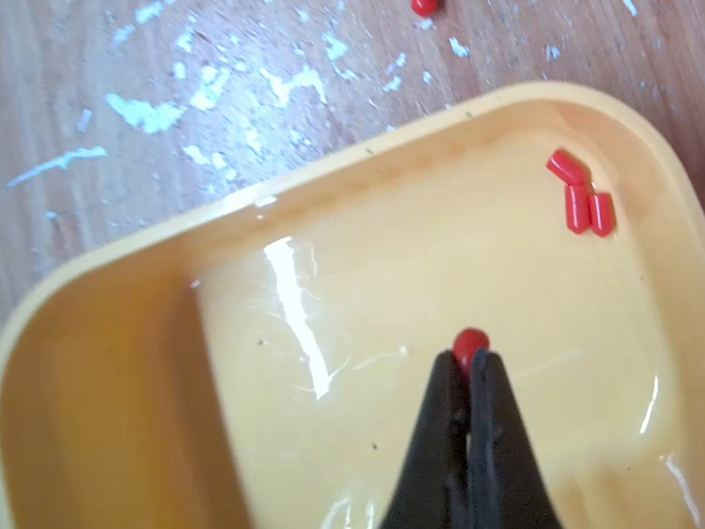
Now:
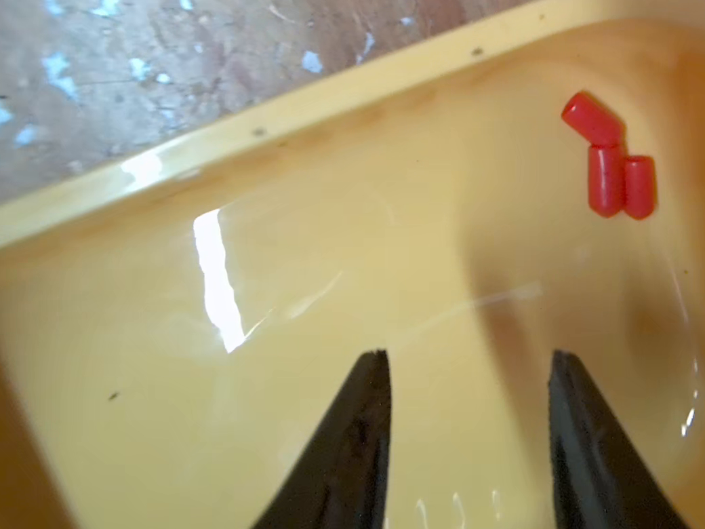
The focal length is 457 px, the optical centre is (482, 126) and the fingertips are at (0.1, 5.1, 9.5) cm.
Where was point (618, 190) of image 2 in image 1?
[586, 215]
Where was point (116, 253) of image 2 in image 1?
[271, 247]
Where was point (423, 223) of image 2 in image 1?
[458, 236]
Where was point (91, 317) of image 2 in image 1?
[253, 288]
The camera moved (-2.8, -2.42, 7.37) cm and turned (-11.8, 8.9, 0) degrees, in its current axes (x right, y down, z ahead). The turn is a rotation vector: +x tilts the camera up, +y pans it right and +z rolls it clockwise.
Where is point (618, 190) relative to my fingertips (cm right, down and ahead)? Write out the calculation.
Same point in image 1: (586, 215)
Lens distortion: small
Corrected for the turn = (586, 215) rotated by (11.8, -8.9, 0) degrees = (512, 119)
Parallax in x = 512 − 618 = -106 px
Pixels from centre = 512 − 482 = 30 px
Depth = (focal length × move right − pixels from centre × move ahead) / parallax = (457 × (-2.8) − 30 × 7.37) / (-106) = (-1279.6 − 221.1) / (-106) = -1500.7 / (-106) = 14.2 cm
Right of the camera = (x − centre x) × depth / focal length = (618 − 482) × 14.2 / 457 = 4.2 cm
Down from the camera = (y − centre y) × depth / focal length = (190 − 126) × 14.2 / 457 = 2.0 cm
From the fingertips = (right, down, depth) − fingertips = (4.2, 2.0, 14.2) − (0.1, 5.1, 9.5) = (4.1, -3.1, 4.7) cm
Would closing now pinch that exact spot? no
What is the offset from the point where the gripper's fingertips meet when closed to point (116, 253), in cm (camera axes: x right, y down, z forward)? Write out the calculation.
Same point in image 1: (271, 247)
Lens distortion: small
Corrected for the turn = (271, 247) rotated by (11.8, -8.9, 0) degrees = (187, 156)
Parallax in y = 156 − 253 = -97 px
Pixels from centre = 156 − 126 = 30 px
Depth = (focal length × move down − pixels from centre × move ahead) / parallax = (457 × (-2.42) − 30 × 7.37) / (-97) = (-1105.94 − 221.1) / (-97) = -1327.04 / (-97) = 13.7 cm
Right of the camera ≈ -11.0 cm
Down from the camera ≈ 3.6 cm
From the fingertips = (right, down, depth) − fingertips = (-11.0, 3.6, 13.7) − (0.1, 5.1, 9.5) = (-11.1, -1.5, 4.2) cm
Would closing now pinch that exact spot? no
